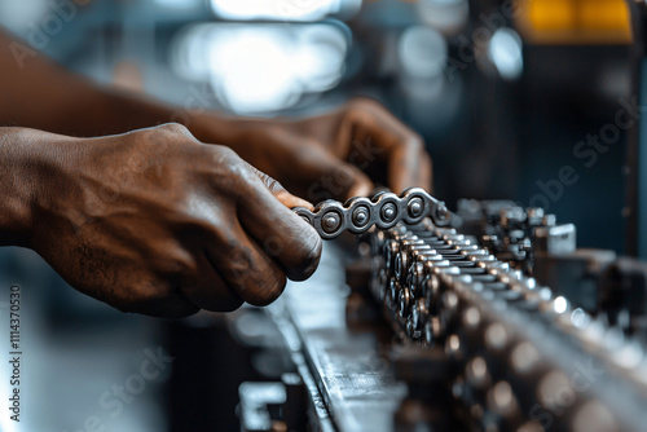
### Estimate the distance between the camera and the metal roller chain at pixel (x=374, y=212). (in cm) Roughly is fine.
approximately 47 centimeters

